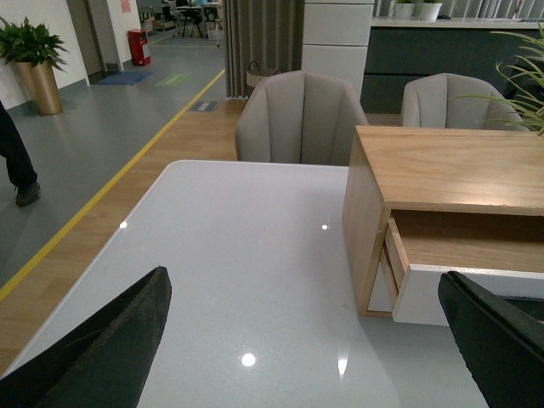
the surface at column 484, row 169 z-depth (centimetres) = 46.1
line length the surface at column 503, row 168 to the surface at column 484, row 169 (centimetres) = 3.0
the surface at column 399, row 310 depth from viewpoint (centimetres) = 35.9
the surface at column 503, row 168 z distance from camera (centimetres) = 46.5
depth reading for the surface at column 424, row 99 (centimetres) = 117.5
depth at the surface at column 311, row 284 (centimetres) = 57.9
range to the surface at column 368, row 222 (centimetres) = 46.3
